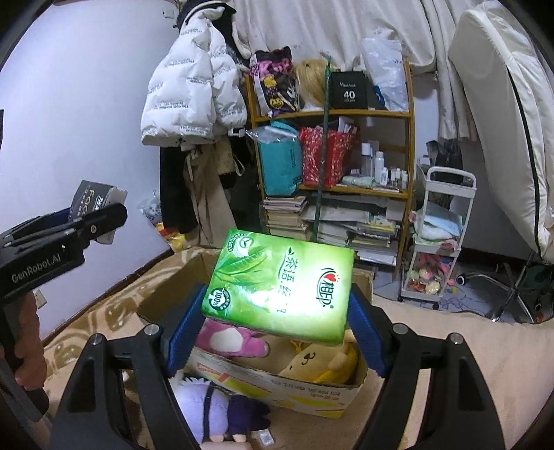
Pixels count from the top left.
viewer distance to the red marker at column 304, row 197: No red marker visible
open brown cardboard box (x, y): column 322, row 403
